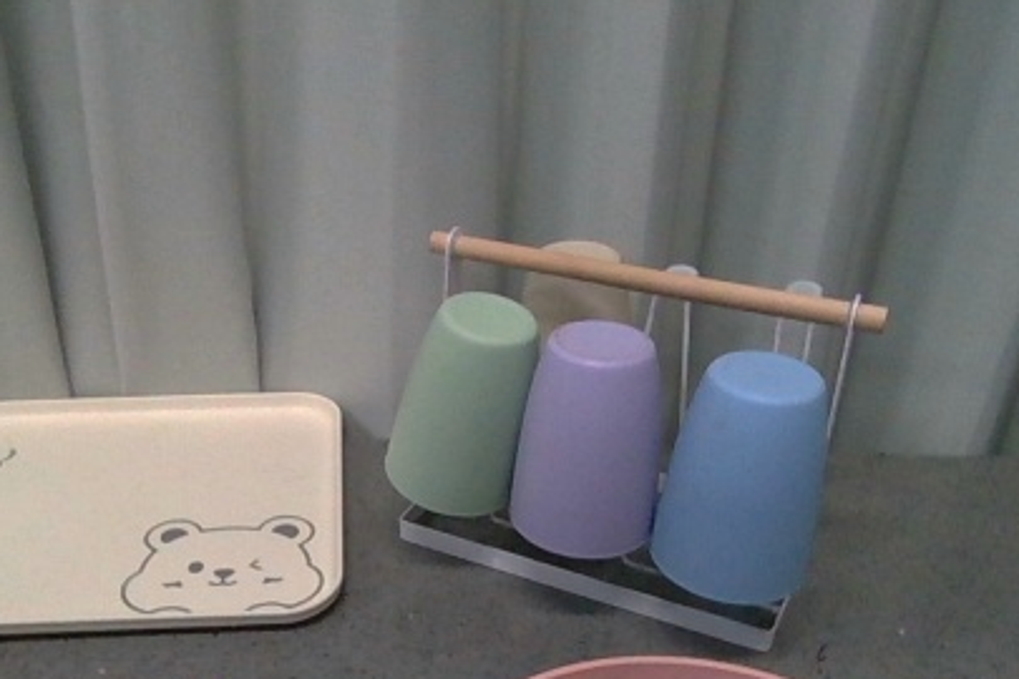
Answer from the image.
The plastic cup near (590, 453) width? ~0.070m
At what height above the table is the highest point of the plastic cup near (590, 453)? ~0.162m
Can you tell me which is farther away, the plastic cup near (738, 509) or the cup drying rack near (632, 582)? the cup drying rack
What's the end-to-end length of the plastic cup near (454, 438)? ~0.123m
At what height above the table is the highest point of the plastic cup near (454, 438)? ~0.162m
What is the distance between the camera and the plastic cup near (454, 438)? ~0.534m
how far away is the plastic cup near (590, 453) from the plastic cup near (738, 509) ~0.074m
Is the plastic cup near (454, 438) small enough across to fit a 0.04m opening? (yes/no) no
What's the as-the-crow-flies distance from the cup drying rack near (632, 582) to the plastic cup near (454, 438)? ~0.131m
